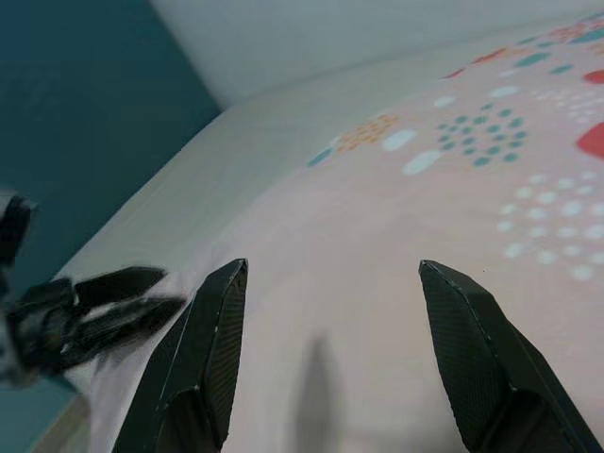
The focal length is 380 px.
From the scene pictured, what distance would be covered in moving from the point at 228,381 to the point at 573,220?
0.165 meters

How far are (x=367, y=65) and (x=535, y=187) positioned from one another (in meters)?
0.766

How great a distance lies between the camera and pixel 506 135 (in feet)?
0.763

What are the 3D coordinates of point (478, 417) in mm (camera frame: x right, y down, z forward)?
(35, 39, 76)

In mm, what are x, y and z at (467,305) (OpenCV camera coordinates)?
(36, 18, 82)

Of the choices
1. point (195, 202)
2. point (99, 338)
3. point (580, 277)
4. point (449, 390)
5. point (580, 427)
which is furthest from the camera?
point (195, 202)

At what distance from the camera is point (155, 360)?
0.072 meters

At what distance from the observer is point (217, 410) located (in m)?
0.073

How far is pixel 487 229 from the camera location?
19.0 cm

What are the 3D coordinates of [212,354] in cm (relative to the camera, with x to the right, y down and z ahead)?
(-1.7, 2.5, 7.3)

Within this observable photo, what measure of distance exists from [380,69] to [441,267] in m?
0.851

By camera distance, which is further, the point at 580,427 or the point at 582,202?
the point at 582,202

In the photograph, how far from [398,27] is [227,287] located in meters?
0.890

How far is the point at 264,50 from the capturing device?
92.9 centimetres

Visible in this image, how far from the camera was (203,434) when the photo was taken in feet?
0.230

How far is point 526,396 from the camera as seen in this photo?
6.6 centimetres

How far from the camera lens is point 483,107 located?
264 millimetres

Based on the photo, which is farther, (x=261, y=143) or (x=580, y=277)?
(x=261, y=143)

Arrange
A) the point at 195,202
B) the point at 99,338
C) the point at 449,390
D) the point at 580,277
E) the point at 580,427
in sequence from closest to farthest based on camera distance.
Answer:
the point at 580,427, the point at 449,390, the point at 580,277, the point at 99,338, the point at 195,202

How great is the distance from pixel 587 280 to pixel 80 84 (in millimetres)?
1011

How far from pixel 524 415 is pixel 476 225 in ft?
0.466

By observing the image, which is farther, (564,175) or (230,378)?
(564,175)

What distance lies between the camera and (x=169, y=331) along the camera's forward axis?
0.253 feet
